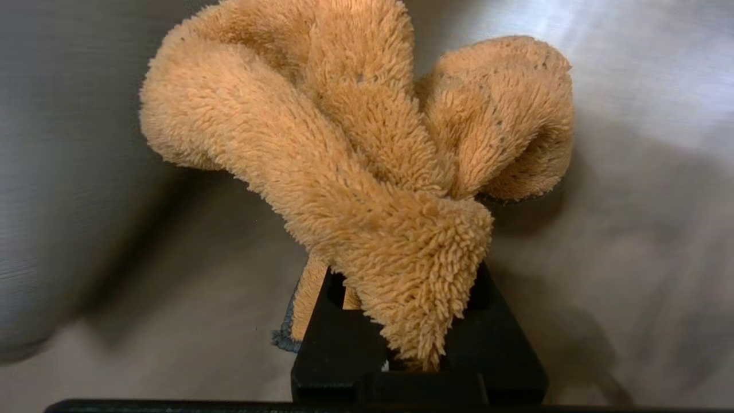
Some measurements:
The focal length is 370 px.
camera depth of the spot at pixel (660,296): 12.6 cm.
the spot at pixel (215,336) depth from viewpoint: 22.6 cm.
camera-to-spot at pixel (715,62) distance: 11.3 cm.
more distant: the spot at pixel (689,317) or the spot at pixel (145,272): The spot at pixel (145,272).
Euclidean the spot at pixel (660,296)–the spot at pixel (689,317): 1.0 cm.
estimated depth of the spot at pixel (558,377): 14.1 cm.
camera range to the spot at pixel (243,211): 20.2 cm.
